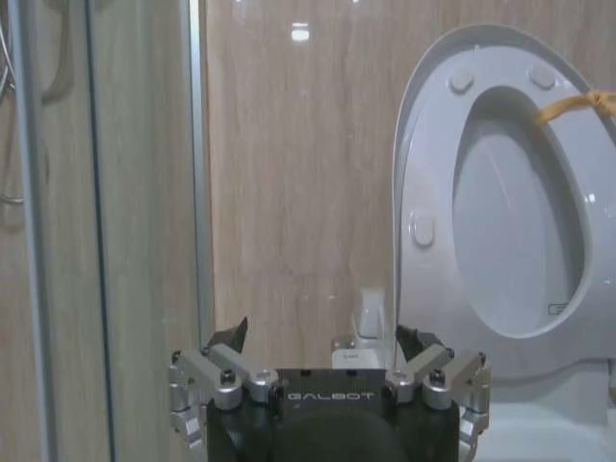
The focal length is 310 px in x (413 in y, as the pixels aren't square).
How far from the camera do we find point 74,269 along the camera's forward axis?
375 mm

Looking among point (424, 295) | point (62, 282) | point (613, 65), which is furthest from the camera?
point (613, 65)

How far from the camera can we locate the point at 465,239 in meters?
0.53

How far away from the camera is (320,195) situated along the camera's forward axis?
31.85 inches

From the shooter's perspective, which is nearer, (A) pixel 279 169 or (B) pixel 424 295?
(B) pixel 424 295

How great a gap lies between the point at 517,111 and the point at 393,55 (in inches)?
13.92

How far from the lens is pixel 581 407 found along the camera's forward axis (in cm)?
48.5

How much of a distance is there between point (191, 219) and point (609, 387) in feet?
2.65

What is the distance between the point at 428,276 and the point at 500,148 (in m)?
0.24

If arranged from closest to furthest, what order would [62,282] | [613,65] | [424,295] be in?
[62,282] < [424,295] < [613,65]

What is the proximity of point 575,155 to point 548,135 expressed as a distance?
0.04 m

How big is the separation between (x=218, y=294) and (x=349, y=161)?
0.42 metres

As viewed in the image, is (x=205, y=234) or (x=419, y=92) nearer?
(x=419, y=92)

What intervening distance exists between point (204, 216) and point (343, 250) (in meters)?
0.35

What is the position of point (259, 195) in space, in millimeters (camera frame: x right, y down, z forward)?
(-123, -73, 798)

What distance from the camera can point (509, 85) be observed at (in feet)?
1.68

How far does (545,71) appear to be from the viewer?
0.50 meters

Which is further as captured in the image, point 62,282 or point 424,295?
point 424,295

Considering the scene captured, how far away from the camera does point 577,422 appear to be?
485mm

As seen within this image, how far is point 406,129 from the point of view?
52.5 cm

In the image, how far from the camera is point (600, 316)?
0.45 meters

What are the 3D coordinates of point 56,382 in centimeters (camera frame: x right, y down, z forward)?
(-28.0, 12.5, 35.1)

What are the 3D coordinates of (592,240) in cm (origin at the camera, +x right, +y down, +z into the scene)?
(42.2, 0.7, 45.5)
